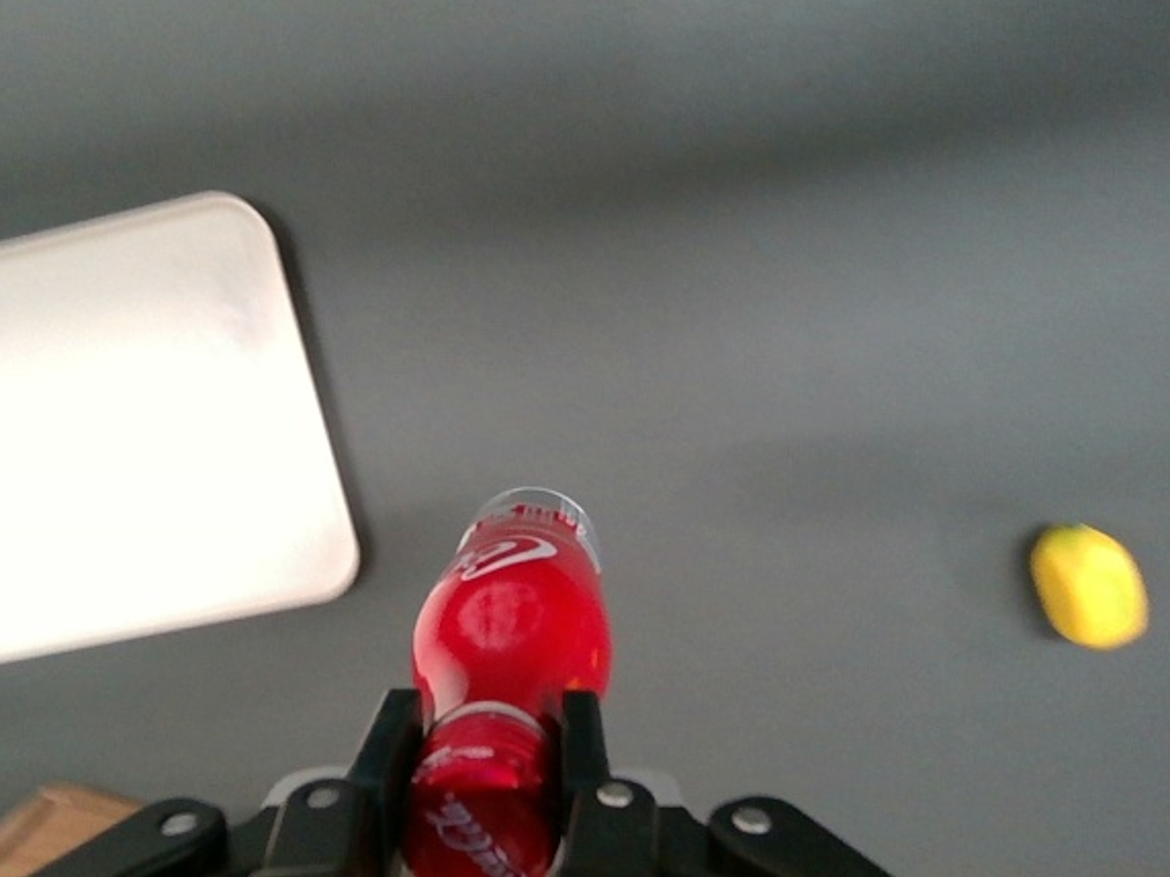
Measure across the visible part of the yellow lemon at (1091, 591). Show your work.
Actual span ≈ 8.0 cm
Endpoints: (1069, 525), (1110, 647)
Span in the image = sqrt((1110 - 1069)^2 + (647 - 525)^2) = 129 px
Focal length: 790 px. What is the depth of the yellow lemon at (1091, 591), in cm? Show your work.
Distance = focal length * actual span / span in the image = 790 * 8.0 / 129 = 49.0 cm
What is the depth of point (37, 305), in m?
0.502
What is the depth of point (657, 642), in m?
0.537
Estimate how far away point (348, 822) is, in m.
0.105
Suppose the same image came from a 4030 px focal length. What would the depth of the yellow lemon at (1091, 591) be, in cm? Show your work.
Distance = focal length * actual span / span in the image = 4030 * 8.0 / 129 = 249.9 cm
